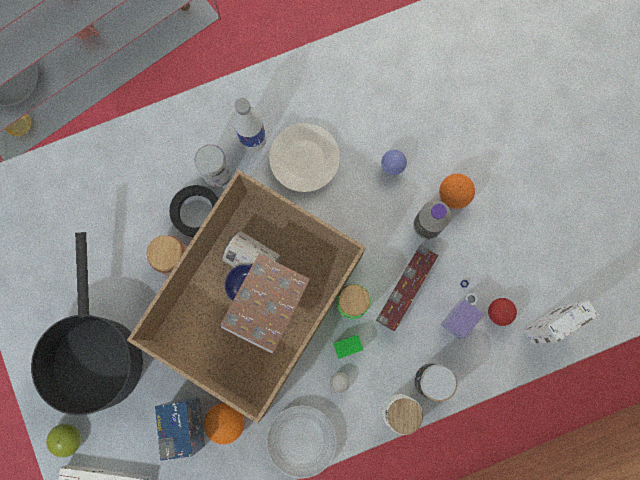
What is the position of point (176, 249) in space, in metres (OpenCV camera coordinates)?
(-0.295, 0.020, 1.517)

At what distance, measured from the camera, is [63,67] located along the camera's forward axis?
91.32 inches

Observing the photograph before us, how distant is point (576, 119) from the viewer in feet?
5.48

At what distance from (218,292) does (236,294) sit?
7.6 centimetres

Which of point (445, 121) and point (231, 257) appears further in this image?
point (445, 121)

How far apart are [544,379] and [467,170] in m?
1.03

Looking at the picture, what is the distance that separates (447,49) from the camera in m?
1.70

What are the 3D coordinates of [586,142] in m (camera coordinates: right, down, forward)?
(0.601, -0.220, 1.661)

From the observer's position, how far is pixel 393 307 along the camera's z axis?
1568 millimetres

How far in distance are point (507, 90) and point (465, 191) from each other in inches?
11.23

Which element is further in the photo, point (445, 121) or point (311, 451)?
point (445, 121)

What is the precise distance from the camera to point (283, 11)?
2.58 metres

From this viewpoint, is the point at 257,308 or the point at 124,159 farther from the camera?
the point at 124,159

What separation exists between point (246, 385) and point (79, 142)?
26.10 inches

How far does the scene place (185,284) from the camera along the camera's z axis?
5.219ft

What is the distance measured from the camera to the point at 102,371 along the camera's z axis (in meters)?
1.58

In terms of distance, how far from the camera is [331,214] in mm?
1638

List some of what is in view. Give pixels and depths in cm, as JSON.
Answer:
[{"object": "block", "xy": [462, 319], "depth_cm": 152.7}]
